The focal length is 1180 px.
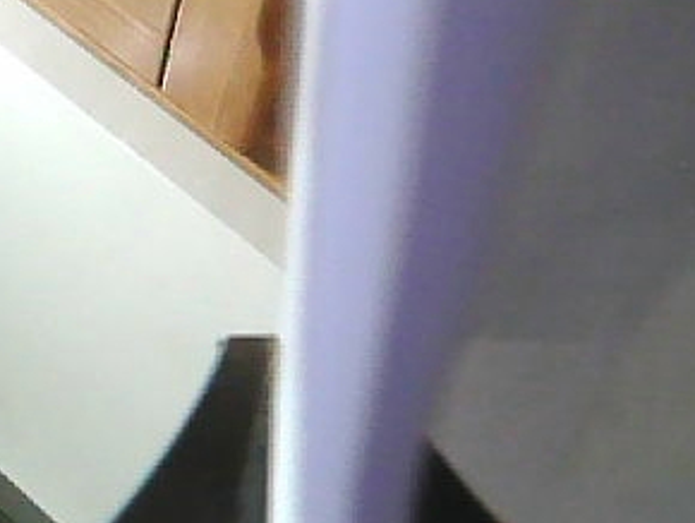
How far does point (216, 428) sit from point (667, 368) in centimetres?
18.3

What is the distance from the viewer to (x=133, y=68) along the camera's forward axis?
1073mm

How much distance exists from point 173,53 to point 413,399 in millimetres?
825

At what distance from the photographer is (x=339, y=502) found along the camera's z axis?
3.45 inches

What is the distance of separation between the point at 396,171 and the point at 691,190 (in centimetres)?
10.7

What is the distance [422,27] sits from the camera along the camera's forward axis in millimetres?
133

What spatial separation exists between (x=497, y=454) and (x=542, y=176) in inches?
2.27

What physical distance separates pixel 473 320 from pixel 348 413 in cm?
12.8

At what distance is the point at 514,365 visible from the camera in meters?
0.247

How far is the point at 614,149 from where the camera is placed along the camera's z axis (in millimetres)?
232

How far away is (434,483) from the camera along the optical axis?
0.308 ft

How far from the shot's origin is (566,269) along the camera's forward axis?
24.4cm

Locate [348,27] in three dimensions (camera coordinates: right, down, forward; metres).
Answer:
(0.000, -0.020, 0.102)

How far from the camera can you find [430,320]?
193 mm

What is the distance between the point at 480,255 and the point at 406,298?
87 mm

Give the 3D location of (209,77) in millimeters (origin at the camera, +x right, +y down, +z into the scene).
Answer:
(-118, -157, 1011)

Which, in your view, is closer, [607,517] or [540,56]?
[540,56]

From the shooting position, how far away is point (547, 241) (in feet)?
0.779

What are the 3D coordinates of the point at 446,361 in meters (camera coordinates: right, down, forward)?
(0.018, 0.018, 0.221)
